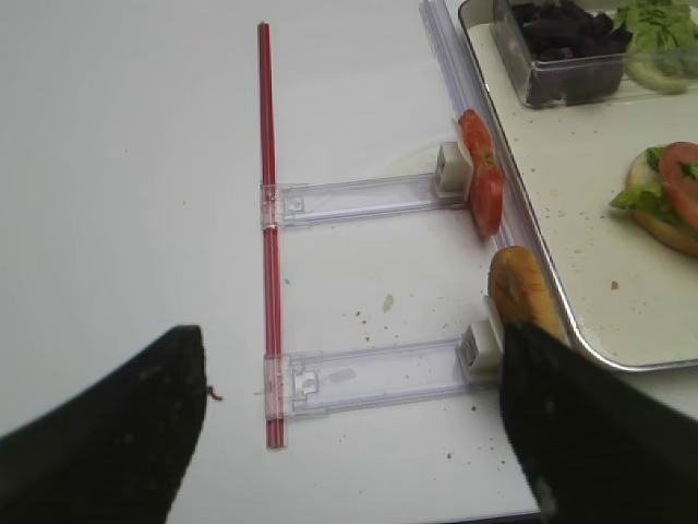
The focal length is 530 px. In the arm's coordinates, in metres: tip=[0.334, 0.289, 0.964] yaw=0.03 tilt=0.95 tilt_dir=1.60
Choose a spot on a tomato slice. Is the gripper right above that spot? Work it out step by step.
Tomato slice: at (680, 157)
Spot straight below the gripper: (351, 495)
Error right in the picture ~ 0.233 m
Error up in the picture ~ 0.206 m
Picture right, in the arm's axes = (cos(yaw), sin(yaw)) = (cos(0.03), sin(0.03)) = (1.000, 0.030)
Picture up, in the arm's axes = (-sin(yaw), cos(yaw)) = (-0.030, 1.000)
Move = error right * picture right + error up * picture up = 0.233 * (1.000, 0.030) + 0.206 * (-0.030, 1.000) = (0.227, 0.213) m
Target = tip + move = (0.334, 0.289) + (0.227, 0.213) = (0.561, 0.502) m
Distance to move = sqrt(0.227**2 + 0.213**2) = 0.311 m
Lined up (within 0.02 m)? 0.311 >= 0.02, so no
